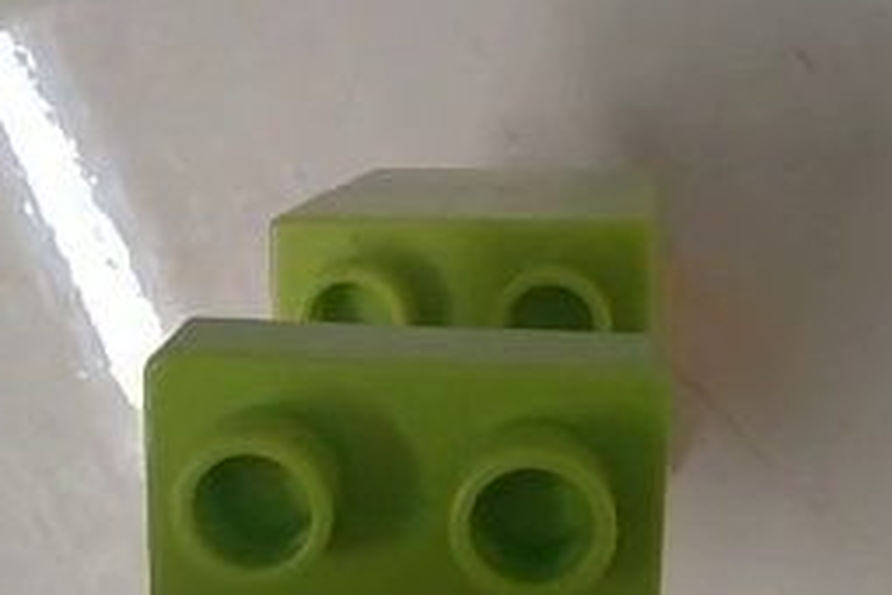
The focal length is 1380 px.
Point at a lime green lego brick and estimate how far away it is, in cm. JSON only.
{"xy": [435, 250], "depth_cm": 12.1}
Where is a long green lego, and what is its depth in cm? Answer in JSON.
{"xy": [404, 516], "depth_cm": 8.3}
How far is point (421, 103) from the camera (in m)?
0.19
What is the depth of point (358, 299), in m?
0.12
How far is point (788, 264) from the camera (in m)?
0.18
